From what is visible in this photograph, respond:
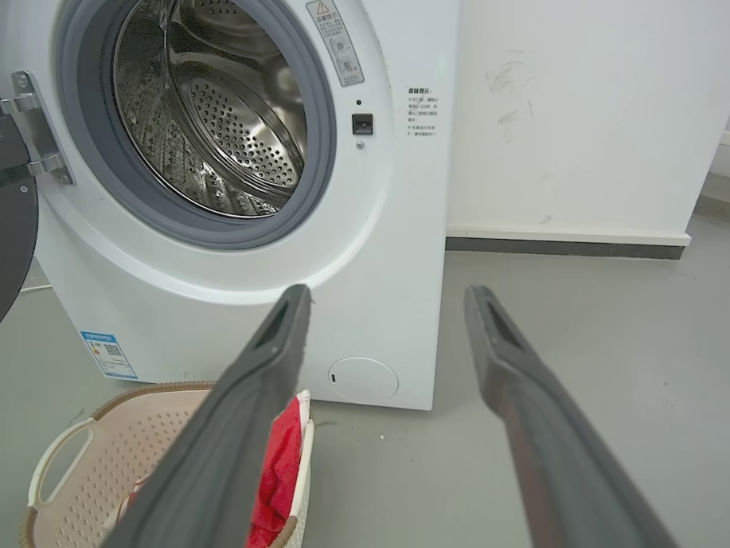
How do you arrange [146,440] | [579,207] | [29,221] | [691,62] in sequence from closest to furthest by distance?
[29,221] < [146,440] < [691,62] < [579,207]

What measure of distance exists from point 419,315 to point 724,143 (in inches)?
56.50

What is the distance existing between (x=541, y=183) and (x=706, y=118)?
385mm

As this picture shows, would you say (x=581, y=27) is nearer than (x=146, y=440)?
No

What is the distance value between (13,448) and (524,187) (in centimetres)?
119.9

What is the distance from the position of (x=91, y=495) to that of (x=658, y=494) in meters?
0.78

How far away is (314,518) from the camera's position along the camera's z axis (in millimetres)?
554

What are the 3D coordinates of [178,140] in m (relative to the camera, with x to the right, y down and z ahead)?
(-0.358, -0.257, 0.767)

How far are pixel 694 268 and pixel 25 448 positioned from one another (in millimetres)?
1545

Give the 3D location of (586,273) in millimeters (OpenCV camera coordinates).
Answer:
(588, -1, 1021)

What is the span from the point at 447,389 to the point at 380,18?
0.60m

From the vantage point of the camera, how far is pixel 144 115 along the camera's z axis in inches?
27.96

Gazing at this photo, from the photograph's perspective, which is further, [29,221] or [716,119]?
[716,119]

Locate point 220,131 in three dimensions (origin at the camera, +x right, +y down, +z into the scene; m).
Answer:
(-0.301, -0.297, 0.827)

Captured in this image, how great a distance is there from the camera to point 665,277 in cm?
98.2

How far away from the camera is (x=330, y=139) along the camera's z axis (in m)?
0.45

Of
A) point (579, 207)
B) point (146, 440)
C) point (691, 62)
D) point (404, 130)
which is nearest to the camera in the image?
point (404, 130)

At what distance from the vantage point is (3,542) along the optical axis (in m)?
0.54

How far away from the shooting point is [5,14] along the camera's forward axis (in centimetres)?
43.4

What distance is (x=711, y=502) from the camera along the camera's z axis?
526 mm

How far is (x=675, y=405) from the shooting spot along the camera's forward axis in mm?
666

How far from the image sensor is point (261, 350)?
0.09 m

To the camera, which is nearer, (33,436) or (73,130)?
(73,130)
